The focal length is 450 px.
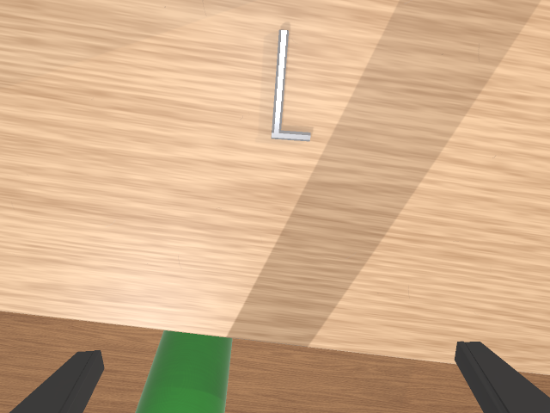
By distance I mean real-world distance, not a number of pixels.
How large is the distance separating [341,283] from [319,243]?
1.34 inches

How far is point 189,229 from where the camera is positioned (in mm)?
290

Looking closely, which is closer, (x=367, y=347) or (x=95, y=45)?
(x=95, y=45)

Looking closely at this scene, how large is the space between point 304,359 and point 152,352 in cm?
48.5

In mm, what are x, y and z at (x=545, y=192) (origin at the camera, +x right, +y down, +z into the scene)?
(174, -9, 287)

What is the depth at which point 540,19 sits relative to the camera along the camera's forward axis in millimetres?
252

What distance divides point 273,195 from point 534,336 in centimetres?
21.9

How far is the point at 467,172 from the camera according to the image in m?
0.281

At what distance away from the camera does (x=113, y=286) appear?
30.3 centimetres

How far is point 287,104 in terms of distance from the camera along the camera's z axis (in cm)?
26.4

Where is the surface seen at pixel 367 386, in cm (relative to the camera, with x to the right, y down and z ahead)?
(30.7, 59.8, 148.2)

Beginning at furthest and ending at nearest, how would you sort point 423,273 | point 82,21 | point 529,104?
point 423,273, point 529,104, point 82,21

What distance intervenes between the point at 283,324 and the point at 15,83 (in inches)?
8.91

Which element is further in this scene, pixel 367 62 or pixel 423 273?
pixel 423 273

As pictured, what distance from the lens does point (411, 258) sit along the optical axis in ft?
0.987

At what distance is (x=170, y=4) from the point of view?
24.4 cm

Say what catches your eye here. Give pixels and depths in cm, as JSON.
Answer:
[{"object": "hex key", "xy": [280, 93], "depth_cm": 25.7}]

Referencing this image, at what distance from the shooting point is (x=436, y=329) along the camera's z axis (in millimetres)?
321
